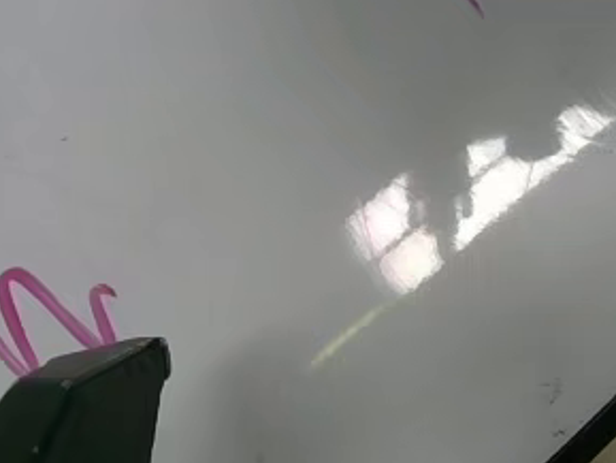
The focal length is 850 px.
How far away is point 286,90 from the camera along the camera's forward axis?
0.498 ft

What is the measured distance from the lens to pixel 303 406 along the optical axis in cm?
13.0

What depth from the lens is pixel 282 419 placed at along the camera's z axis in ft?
0.42

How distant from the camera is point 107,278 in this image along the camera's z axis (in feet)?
0.45

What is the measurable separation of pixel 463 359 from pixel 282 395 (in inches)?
1.16

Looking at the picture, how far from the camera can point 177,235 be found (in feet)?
0.46

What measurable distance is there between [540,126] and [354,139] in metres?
0.03

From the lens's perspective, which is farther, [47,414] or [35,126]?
[35,126]

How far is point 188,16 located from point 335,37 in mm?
27

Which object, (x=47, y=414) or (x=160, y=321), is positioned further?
(x=160, y=321)

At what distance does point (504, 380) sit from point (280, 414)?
0.04 meters

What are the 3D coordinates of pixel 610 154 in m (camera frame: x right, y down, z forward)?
(0.054, -0.014, 0.146)

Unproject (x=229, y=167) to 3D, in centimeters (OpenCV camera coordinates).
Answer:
(-1.3, -1.1, 14.6)

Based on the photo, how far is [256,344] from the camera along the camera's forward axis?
13.4 cm

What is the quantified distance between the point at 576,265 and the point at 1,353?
9.4 cm

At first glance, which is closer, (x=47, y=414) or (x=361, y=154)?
(x=47, y=414)

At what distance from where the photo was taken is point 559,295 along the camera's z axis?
13.7 cm

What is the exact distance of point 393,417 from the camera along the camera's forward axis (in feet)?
0.42

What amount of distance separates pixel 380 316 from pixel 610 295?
0.04 m

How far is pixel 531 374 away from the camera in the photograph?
13.1 cm

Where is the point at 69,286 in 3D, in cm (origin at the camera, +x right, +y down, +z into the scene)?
(-3.8, 0.9, 13.8)
